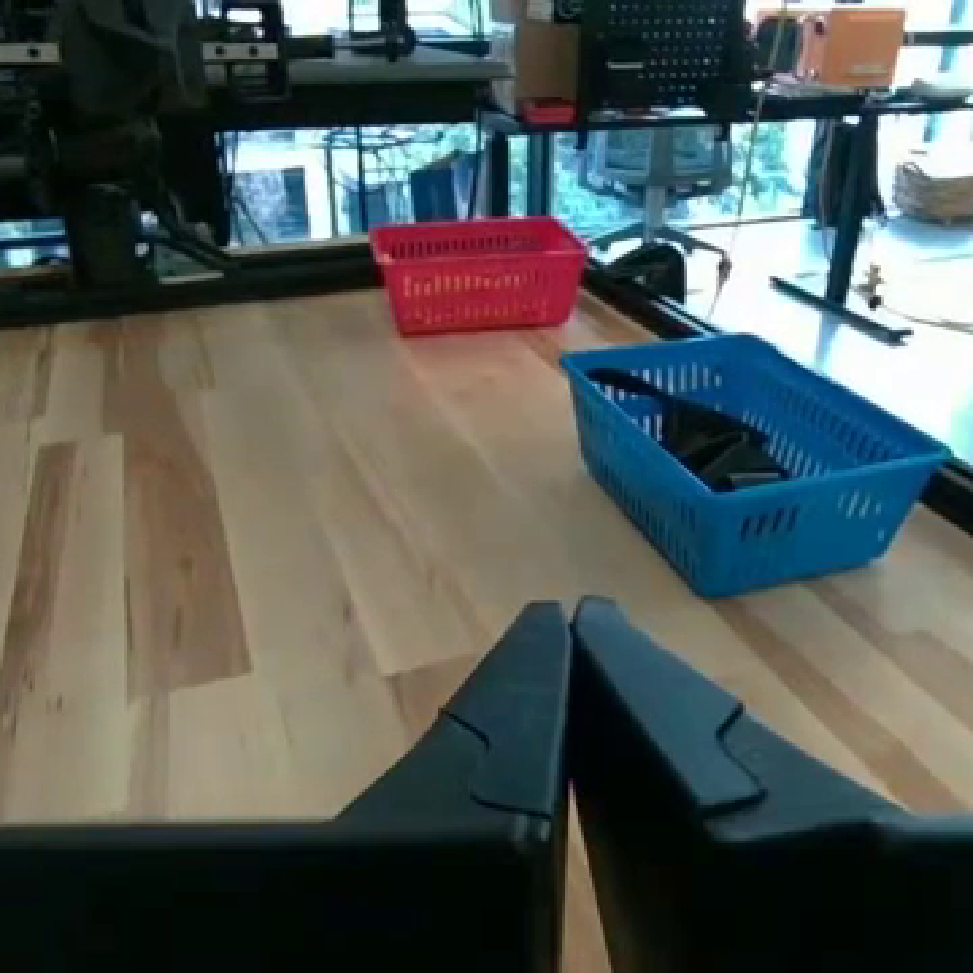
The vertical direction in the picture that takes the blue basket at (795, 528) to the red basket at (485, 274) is up.
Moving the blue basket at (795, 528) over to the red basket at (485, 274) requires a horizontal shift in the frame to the left.
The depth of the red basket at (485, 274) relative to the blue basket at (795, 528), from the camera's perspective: farther.
